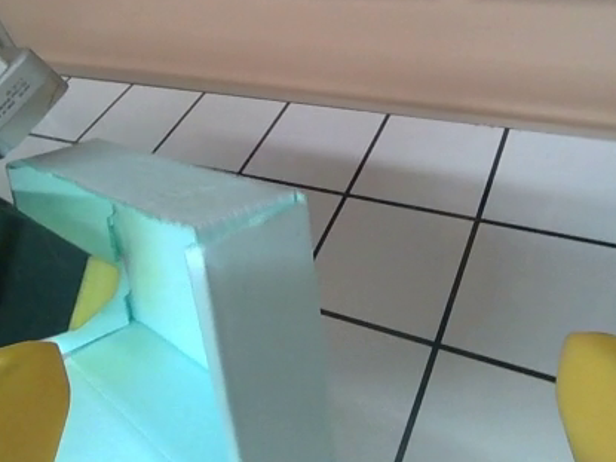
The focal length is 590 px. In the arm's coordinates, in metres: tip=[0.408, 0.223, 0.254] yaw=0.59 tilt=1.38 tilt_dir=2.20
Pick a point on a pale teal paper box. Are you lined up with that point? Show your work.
Pale teal paper box: at (150, 421)
Spot straight below the gripper: below the image
Gap right in the image ≈ -0.091 m
Gap up in the image ≈ 0.067 m
Image right, in the arm's axes = (cos(yaw), sin(yaw)) = (cos(0.59), sin(0.59)) = (0.831, 0.556)
Image up, in the arm's axes = (-sin(yaw), cos(yaw)) = (-0.556, 0.831)
Move = gap right × image right + gap up × image up = -0.091 × (0.831, 0.556) + 0.067 × (-0.556, 0.831) = (-0.113, 0.005) m
New position = tip + move = (0.408, 0.223) + (-0.113, 0.005) = (0.295, 0.228) m
Length of the move = √((-0.113)² + 0.005²) = 0.113 m
Lined up (within 0.02 m)? 0.113 ≥ 0.02, so no
